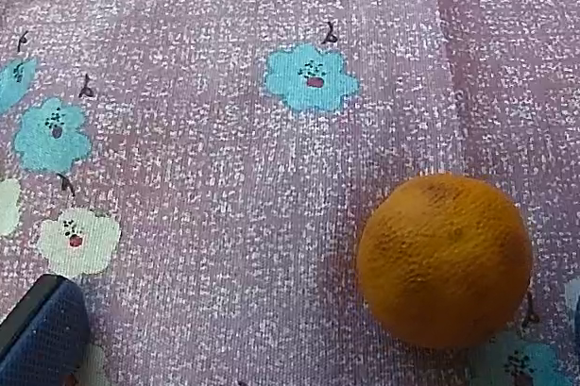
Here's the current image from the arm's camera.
From the image, the width of the small orange fruit near (x=443, y=252) is estimated at 3 centimetres.
